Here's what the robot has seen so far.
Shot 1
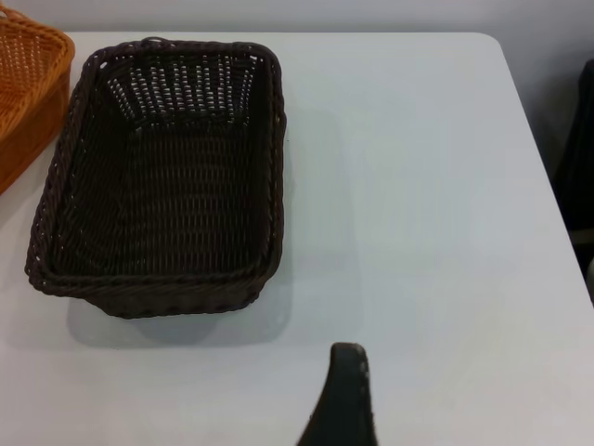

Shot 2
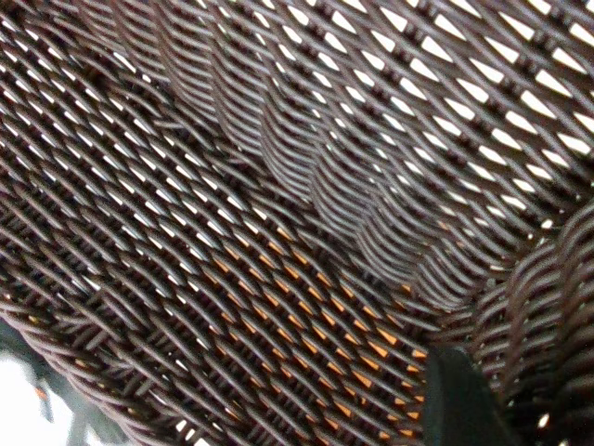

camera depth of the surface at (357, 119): 177 mm
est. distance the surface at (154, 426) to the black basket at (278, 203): 87 mm
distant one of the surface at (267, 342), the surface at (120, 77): the surface at (120, 77)
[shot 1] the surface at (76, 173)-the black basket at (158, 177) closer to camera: the surface at (76, 173)
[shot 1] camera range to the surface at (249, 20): 725 mm
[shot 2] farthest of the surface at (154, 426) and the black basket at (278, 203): the black basket at (278, 203)
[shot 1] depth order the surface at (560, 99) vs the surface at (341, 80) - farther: the surface at (560, 99)
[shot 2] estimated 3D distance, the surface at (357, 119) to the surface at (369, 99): 9 mm
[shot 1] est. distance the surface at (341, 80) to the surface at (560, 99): 416 mm
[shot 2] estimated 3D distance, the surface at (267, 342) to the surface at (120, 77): 121 mm
